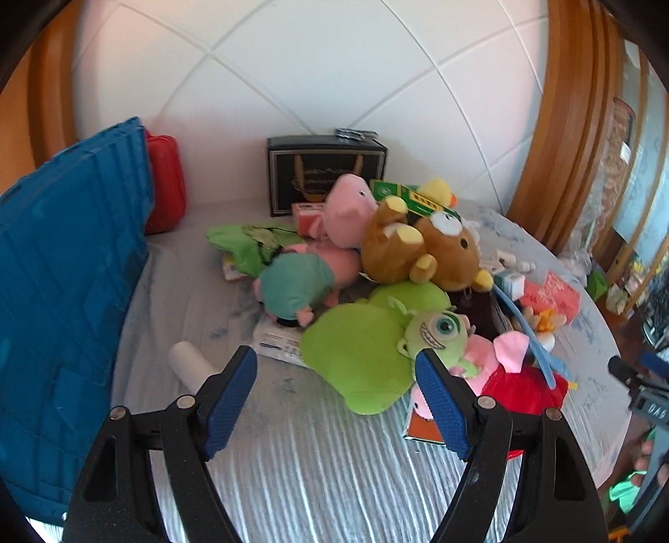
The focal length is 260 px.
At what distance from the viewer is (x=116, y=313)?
272mm

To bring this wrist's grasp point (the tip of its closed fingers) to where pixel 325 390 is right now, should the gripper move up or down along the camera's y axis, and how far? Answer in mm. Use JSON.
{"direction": "down", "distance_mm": 101}

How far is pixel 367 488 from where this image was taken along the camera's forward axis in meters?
0.21

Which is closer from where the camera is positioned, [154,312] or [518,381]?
[518,381]

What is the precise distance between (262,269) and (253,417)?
21.3 cm

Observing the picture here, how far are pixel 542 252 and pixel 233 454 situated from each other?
35.90 inches

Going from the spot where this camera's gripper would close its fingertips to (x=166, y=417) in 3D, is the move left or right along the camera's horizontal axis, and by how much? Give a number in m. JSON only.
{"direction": "left", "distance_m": 0.054}

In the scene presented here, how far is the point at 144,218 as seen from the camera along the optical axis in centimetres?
36.0

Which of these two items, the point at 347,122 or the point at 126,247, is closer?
the point at 126,247

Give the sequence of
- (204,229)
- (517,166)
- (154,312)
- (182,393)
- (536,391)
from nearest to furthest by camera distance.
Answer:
(536,391) < (182,393) < (154,312) < (204,229) < (517,166)

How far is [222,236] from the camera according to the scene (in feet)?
1.34

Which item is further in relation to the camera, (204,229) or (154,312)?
(204,229)

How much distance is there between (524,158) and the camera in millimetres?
721

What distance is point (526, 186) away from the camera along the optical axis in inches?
27.48

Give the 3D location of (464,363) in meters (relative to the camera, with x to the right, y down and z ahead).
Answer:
(0.132, 0.082, 0.228)

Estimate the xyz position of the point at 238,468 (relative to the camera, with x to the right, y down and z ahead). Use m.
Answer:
(-0.107, 0.209, 0.217)

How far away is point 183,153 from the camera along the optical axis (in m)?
0.53

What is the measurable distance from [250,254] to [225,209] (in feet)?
1.04

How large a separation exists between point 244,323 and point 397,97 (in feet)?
2.20

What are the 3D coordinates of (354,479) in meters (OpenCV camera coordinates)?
(0.022, 0.217, 0.222)

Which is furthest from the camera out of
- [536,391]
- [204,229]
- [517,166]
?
[517,166]

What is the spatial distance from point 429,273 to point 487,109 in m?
0.75

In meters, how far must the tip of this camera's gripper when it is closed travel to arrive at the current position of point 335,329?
0.14

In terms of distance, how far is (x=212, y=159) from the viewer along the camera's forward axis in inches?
22.48

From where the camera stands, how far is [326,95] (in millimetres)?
524

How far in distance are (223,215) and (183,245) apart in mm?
148

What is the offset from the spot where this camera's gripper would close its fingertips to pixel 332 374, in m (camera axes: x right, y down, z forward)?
(-0.001, 0.061, 0.125)
